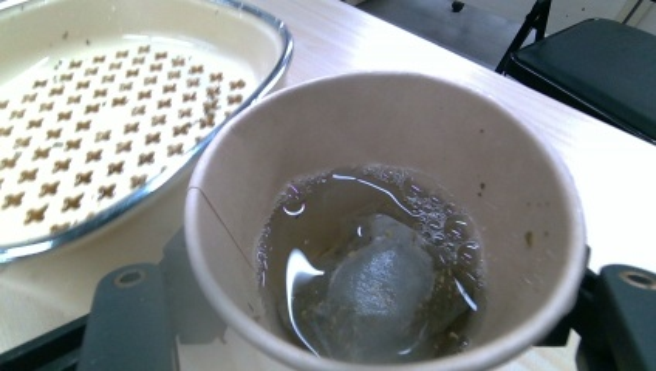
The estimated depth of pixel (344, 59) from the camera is 364mm.
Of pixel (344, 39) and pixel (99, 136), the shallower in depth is pixel (99, 136).
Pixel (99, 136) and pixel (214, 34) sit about 74mm from each other.
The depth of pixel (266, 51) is 150mm.
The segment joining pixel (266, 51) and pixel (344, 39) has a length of 270mm.
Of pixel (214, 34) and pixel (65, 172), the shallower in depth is pixel (65, 172).
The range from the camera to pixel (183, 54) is 176mm.
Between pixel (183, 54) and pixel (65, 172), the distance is 84mm.
